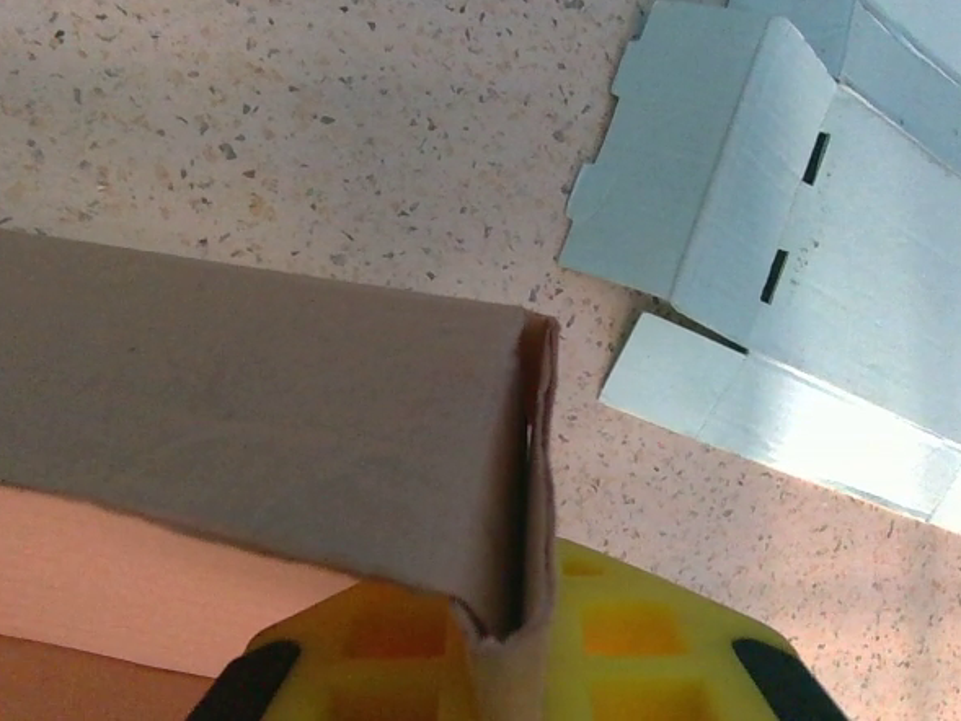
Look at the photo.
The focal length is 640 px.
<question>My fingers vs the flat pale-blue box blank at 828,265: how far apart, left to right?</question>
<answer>About 117 millimetres right.</answer>
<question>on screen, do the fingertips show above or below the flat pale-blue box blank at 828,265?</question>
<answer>In the photo, the fingertips are below the flat pale-blue box blank at 828,265.</answer>
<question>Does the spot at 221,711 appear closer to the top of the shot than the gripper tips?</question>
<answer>No.</answer>
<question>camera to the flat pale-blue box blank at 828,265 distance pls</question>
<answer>I'd say 233 millimetres.</answer>
